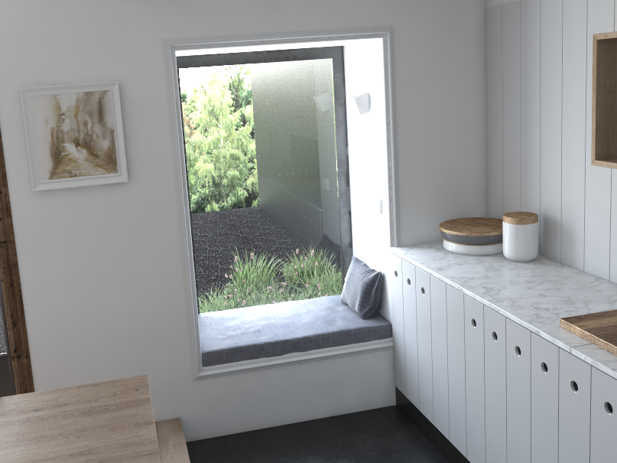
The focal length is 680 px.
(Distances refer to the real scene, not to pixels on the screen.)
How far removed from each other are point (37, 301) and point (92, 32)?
1285mm

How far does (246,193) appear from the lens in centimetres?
394

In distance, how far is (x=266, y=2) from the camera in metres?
3.17

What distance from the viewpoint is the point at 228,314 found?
393 centimetres

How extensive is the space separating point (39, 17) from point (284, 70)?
4.72 feet

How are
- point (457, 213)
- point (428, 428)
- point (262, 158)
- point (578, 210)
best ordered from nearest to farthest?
point (578, 210) → point (428, 428) → point (457, 213) → point (262, 158)

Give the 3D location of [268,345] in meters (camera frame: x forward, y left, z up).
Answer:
(3.54, 0.21, -0.59)

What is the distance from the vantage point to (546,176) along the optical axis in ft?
10.5

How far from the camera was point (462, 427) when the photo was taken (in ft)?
10.1

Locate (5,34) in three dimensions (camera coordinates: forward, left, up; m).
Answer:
(2.86, 1.35, 0.87)

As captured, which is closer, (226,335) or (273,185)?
(226,335)

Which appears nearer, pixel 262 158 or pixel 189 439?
pixel 189 439

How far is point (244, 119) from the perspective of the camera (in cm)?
385

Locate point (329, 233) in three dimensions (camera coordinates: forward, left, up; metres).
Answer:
(4.14, -0.12, -0.01)

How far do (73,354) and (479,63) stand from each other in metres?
2.52

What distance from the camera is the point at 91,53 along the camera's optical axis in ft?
9.78

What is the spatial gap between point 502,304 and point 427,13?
1566mm

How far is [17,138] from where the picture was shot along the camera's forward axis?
2.96 metres

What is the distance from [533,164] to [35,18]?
240cm

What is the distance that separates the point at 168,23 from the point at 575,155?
1905mm

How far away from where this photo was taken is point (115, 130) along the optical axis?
3.06 m

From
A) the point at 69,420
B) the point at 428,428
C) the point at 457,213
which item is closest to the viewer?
the point at 69,420

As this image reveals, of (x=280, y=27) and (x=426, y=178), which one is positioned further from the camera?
(x=426, y=178)
